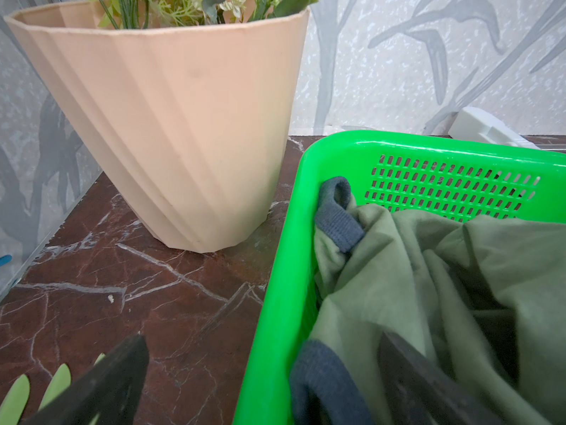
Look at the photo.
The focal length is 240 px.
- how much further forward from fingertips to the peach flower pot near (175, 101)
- Approximately 8cm.
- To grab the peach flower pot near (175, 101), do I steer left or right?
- Left, that's it.
